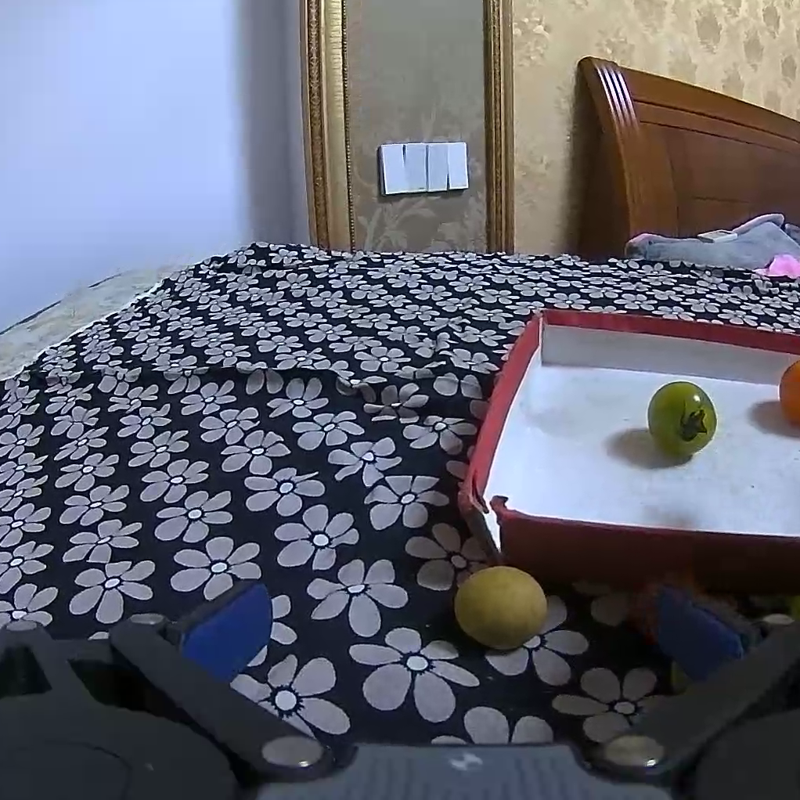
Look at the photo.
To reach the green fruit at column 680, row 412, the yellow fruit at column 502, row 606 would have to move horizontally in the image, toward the right.
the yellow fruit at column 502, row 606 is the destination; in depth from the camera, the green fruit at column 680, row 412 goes closer
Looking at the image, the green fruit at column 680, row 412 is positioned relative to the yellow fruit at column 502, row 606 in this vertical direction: up.
